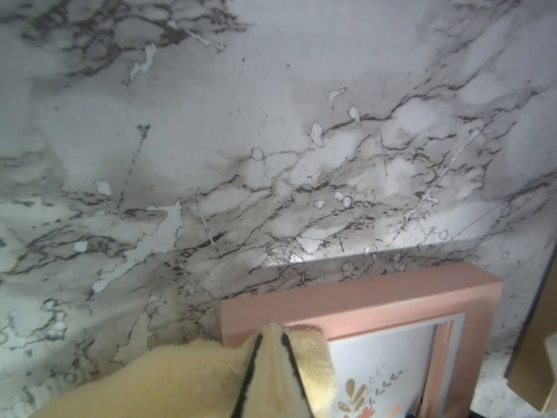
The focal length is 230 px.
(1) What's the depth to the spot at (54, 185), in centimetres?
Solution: 7.5 centimetres
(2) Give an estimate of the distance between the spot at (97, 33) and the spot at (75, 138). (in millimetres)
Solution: 31 millimetres
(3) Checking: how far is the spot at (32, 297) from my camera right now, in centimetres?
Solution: 8.2 centimetres
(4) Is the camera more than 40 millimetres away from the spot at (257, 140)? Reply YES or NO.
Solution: YES
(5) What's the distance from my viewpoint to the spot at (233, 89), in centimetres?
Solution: 8.2 centimetres
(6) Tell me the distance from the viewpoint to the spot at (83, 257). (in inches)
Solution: 3.3 inches
